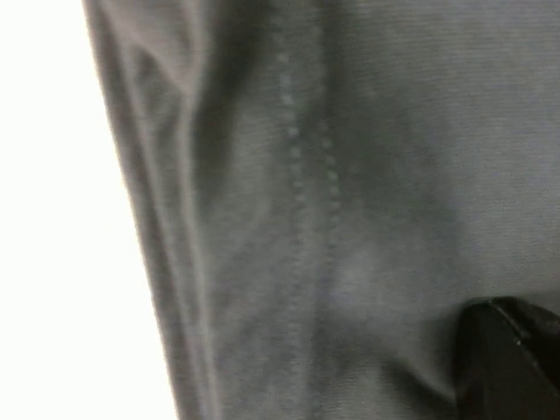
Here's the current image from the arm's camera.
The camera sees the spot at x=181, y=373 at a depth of 11.9 cm.
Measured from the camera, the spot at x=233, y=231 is 10.2 cm away.
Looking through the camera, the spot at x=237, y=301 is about 10.8 cm away.
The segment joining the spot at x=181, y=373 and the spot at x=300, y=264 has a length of 3.9 cm.
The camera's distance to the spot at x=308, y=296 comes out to 10.8 cm.
